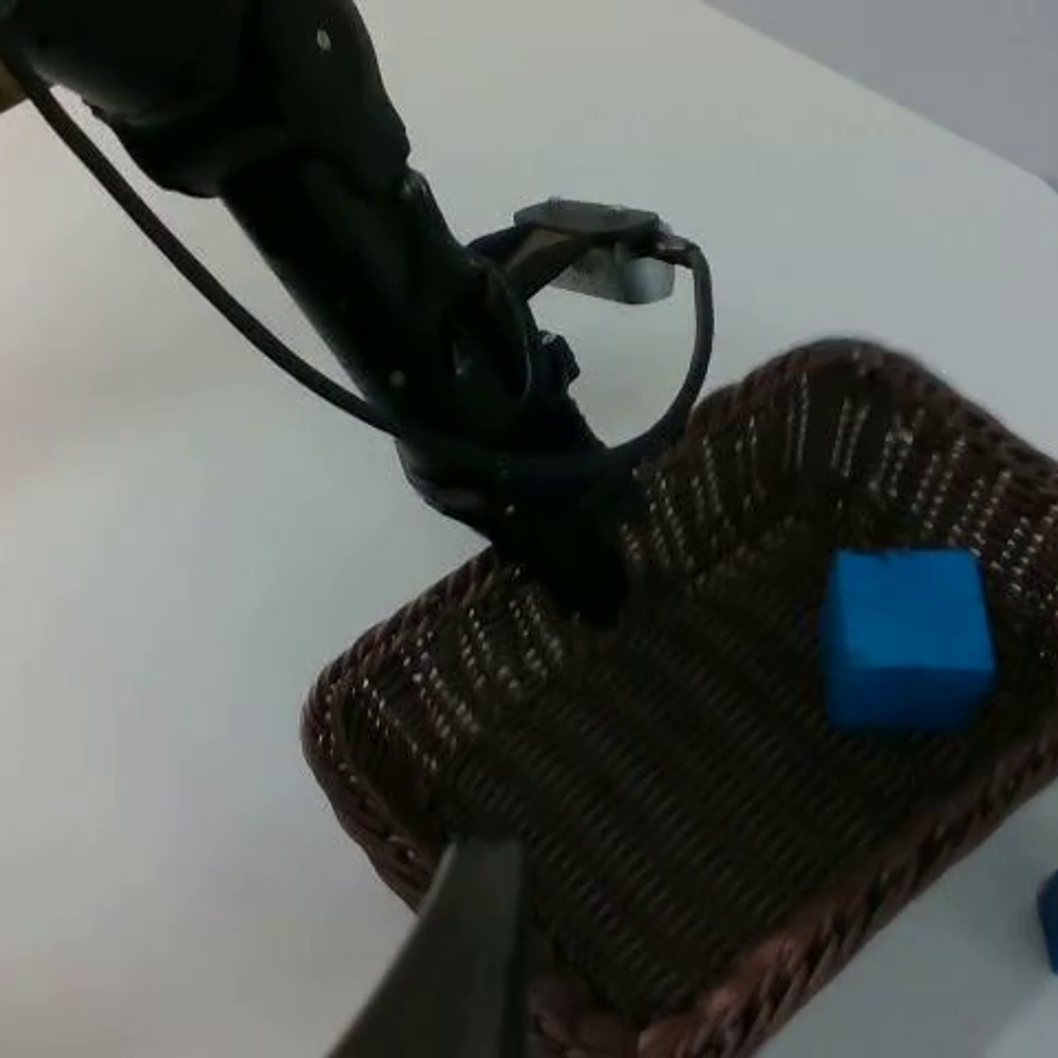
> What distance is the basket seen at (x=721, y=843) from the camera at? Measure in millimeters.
496 millimeters
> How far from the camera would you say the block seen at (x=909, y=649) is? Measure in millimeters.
476 millimeters
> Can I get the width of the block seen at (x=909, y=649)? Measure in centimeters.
5.9 centimeters
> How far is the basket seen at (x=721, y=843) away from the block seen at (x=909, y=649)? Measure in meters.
0.098 meters
